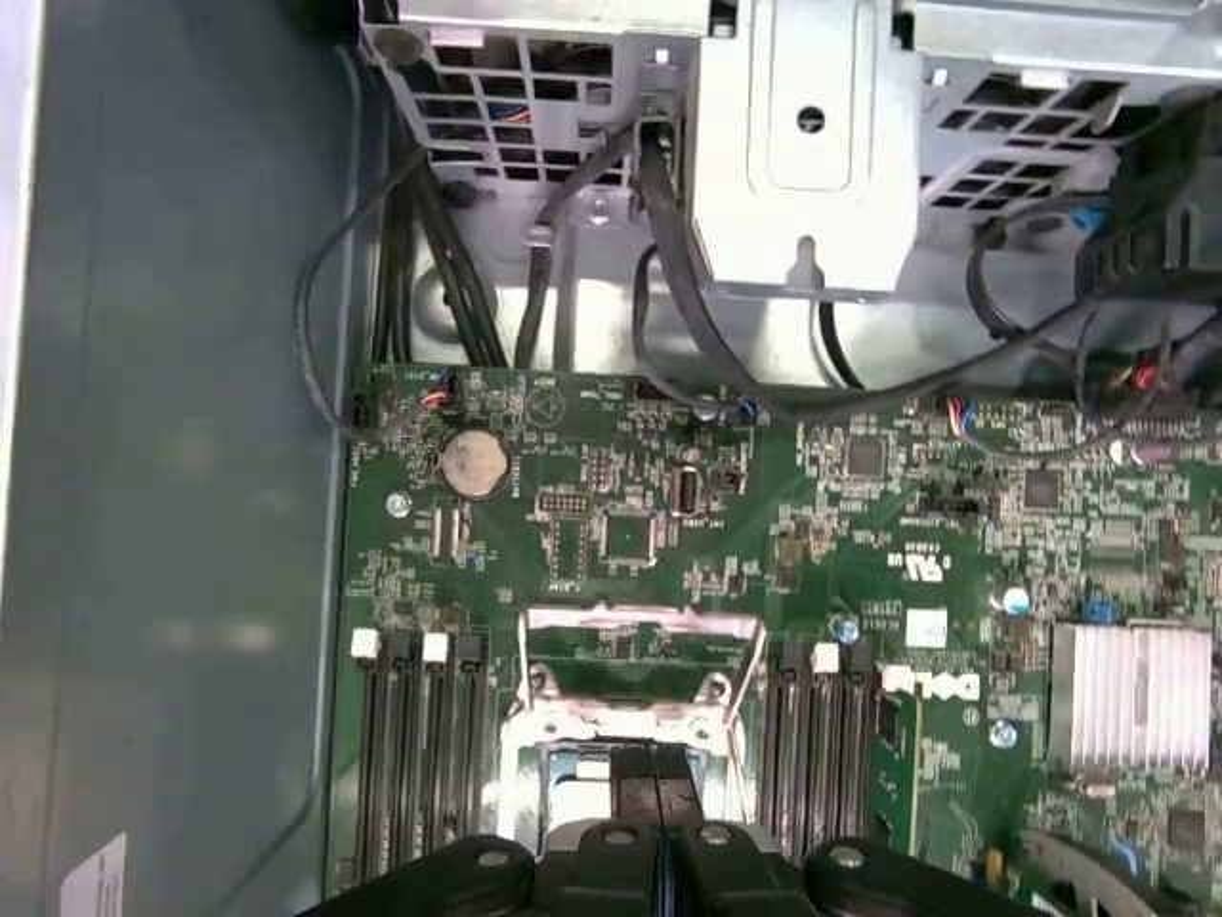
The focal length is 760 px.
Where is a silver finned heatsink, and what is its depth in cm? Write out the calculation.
Position in the image: (1131, 686)
Endpoints: (1053, 696), (1209, 700)
Size in the image = √((1209 − 1053)² + (700 − 696)²) = 156 px
Actual size ≈ 4.7 cm
Depth = focal length × actual size ÷ size in the image = 760 × 4.7 ÷ 156 = 22.9 cm
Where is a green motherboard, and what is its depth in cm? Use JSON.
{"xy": [867, 597], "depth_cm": 24.0}
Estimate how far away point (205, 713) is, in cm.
15.9
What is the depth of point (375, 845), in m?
0.231
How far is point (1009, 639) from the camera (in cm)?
24.0
